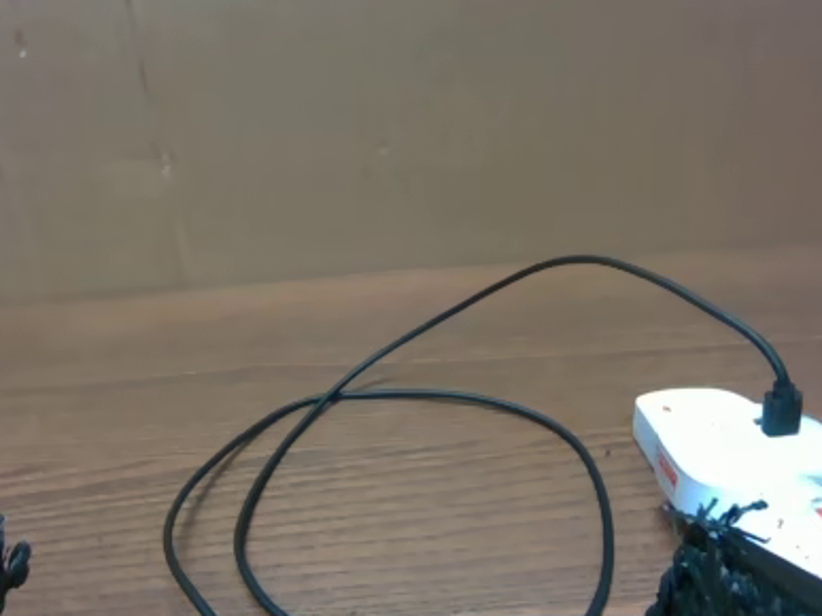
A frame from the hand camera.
For alignment with the white multi-outlet power strip at (x=727, y=466), would you move the gripper left or right?
right
Is the gripper going to be short of the white multi-outlet power strip at (x=727, y=466) even after moving 100 millimeters in the direction it points? (yes/no)
yes
Report fingertip-to-black plug at (x=780, y=421) range. Measure in millimetres. Roughly is fine. Just the number.
272
